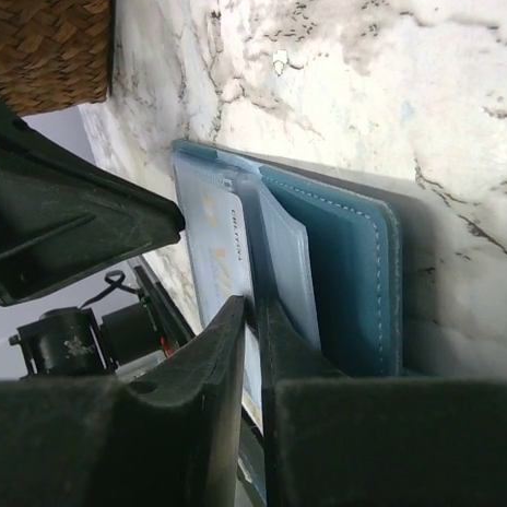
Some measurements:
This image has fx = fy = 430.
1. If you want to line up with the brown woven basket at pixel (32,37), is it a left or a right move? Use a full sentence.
Measured against the claw, the brown woven basket at pixel (32,37) lies left.
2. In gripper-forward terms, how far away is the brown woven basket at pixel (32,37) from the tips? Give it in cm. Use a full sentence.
Looking down the gripper's axis, the fingertips are behind the brown woven basket at pixel (32,37) by 15 centimetres.
